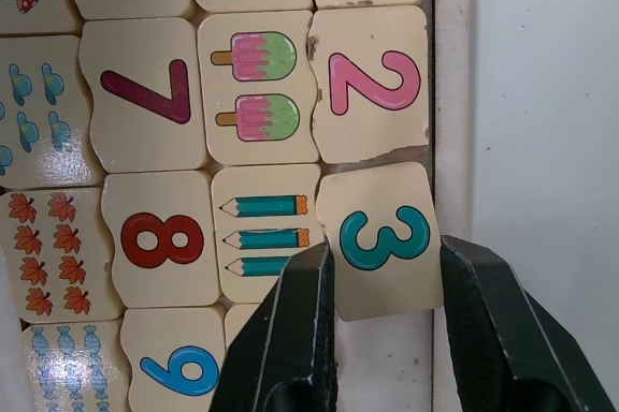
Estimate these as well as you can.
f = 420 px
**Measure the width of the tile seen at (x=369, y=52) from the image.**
Roughly 2.7 cm

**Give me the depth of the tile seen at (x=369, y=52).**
Roughly 10.1 cm

